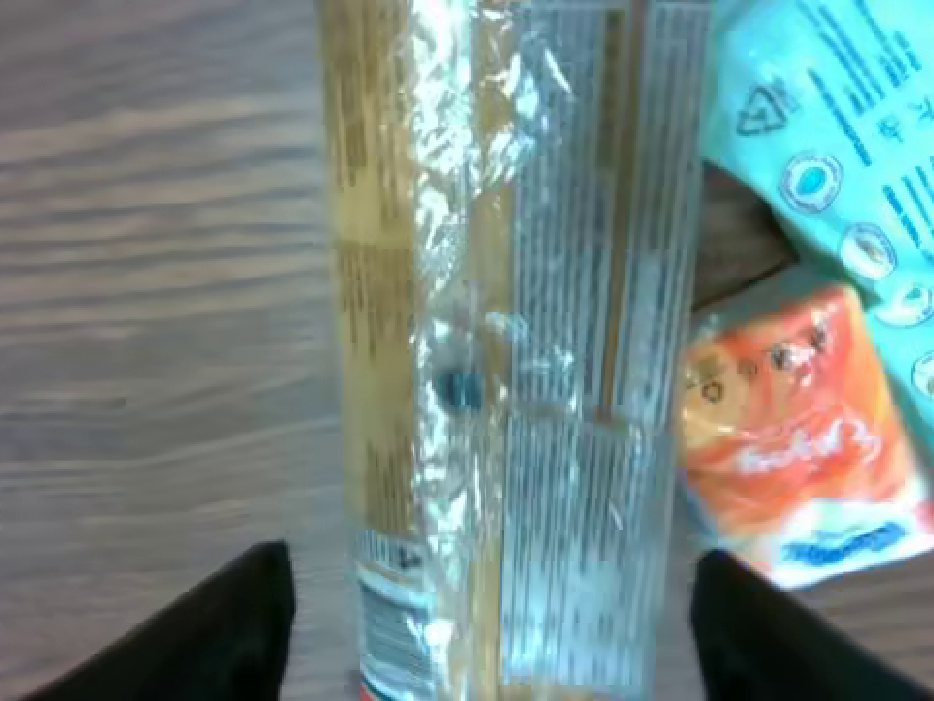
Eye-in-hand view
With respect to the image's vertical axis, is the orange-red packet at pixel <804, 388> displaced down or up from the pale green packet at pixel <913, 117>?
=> down
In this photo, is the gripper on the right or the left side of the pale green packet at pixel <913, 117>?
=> left
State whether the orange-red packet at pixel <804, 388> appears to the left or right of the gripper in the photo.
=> right
